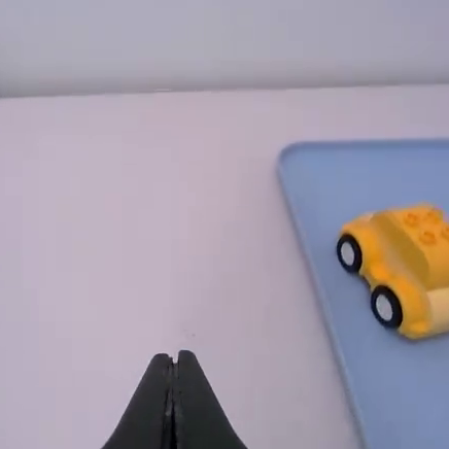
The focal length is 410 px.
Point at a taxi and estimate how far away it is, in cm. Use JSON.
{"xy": [423, 265], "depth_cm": 25.0}
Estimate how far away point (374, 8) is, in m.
0.478
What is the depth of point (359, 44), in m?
0.508
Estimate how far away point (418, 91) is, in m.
0.513
